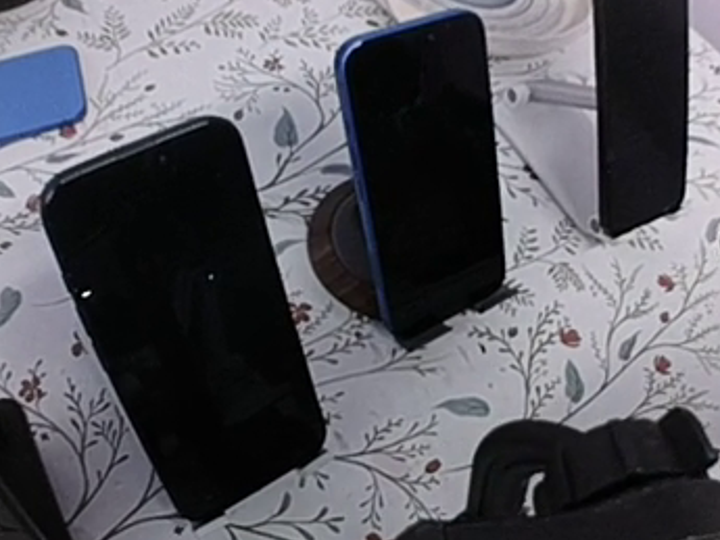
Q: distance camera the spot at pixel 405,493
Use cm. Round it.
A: 31 centimetres
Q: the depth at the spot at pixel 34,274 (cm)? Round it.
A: 34 centimetres
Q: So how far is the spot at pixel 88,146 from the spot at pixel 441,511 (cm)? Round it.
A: 28 centimetres
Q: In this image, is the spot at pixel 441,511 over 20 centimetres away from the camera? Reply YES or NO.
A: YES
